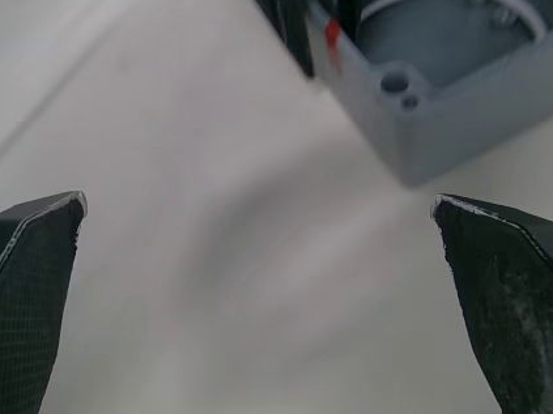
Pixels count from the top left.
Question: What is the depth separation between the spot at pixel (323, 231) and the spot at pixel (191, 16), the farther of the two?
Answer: Roughly 6.0 cm

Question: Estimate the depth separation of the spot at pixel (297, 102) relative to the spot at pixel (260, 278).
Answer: Roughly 2.6 cm

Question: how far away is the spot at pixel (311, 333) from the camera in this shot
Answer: Roughly 15.2 cm

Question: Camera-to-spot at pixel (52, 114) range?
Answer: Roughly 22.1 cm

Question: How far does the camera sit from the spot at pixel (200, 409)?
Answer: Roughly 15.0 cm

